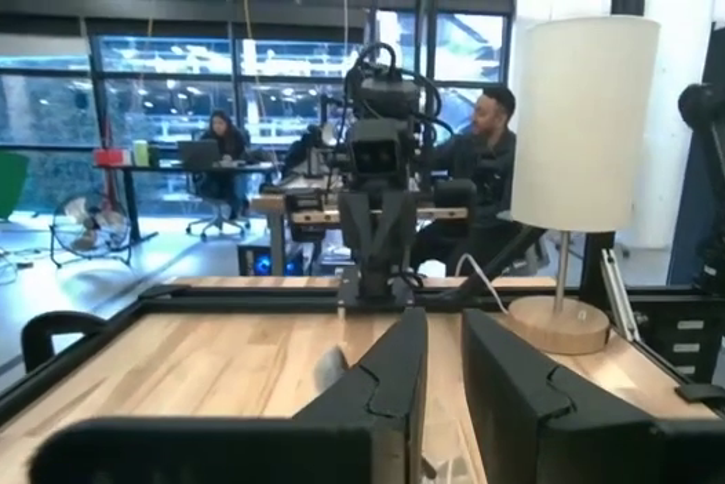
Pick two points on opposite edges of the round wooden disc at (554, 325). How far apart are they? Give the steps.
Actual size ≈ 13.4 cm
Opposite edges: (513, 325), (608, 325)
Apparent size = 608 − 513 = 95 px
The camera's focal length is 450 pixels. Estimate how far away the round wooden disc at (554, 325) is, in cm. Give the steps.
Distance from the camera = focal length × actual size ÷ apparent size = 450 × 13.4 ÷ 95 = 63.5 cm
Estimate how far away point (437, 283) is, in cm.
84.5
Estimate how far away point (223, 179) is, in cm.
408.8
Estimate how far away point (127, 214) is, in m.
4.124
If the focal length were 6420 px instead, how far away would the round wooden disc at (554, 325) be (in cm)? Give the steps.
Distance from the camera = focal length × actual size ÷ apparent size = 6420 × 13.4 ÷ 95 = 905.6 cm
